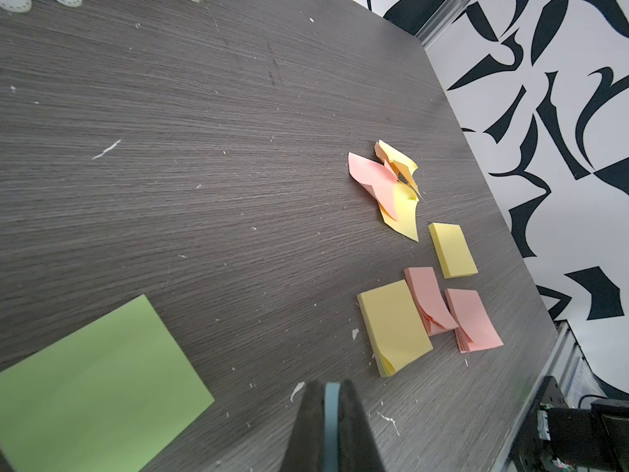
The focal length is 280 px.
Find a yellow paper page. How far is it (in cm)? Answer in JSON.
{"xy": [453, 251], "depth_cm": 41.1}
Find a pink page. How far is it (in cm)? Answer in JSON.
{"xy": [422, 282], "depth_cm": 34.4}
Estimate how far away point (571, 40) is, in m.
0.557
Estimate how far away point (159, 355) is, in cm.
16.7
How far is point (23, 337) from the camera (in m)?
0.140
